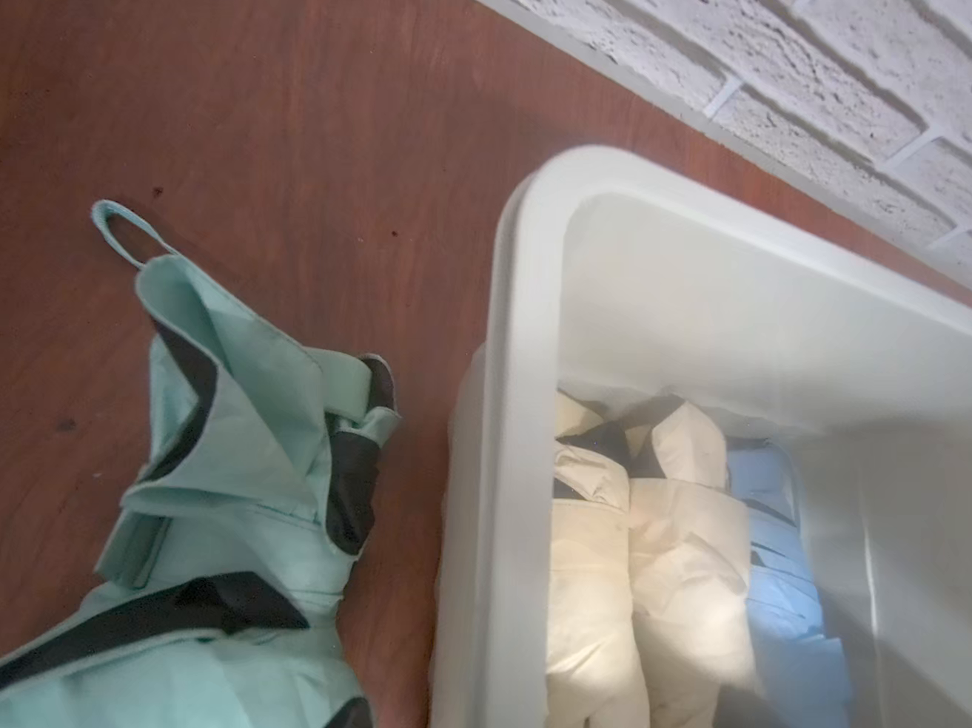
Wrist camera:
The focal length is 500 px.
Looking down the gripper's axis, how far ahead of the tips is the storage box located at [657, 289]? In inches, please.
3.9 inches.
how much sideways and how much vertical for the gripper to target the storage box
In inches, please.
Right: 1.3 inches and up: 2.1 inches.
